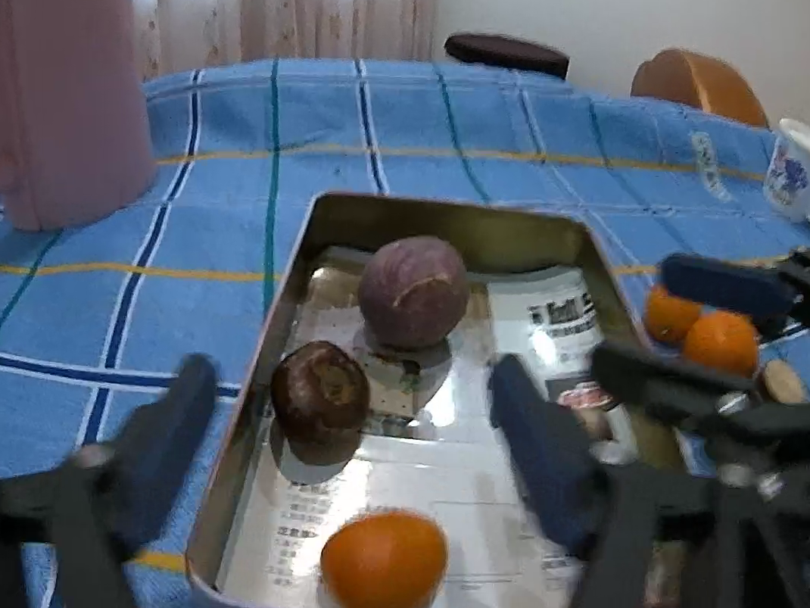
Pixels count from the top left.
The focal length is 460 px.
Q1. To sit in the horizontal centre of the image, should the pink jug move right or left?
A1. right

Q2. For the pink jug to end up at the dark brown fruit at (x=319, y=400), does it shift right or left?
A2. right

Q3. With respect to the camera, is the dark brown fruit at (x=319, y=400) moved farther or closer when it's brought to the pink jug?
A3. farther

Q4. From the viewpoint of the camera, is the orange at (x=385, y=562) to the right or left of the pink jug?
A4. right

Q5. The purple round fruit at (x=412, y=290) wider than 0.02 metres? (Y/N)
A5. Y

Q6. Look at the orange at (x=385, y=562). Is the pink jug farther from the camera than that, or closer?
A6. farther

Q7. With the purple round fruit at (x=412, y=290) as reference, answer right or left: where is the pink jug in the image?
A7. left

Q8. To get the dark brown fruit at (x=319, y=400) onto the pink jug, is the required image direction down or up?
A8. up

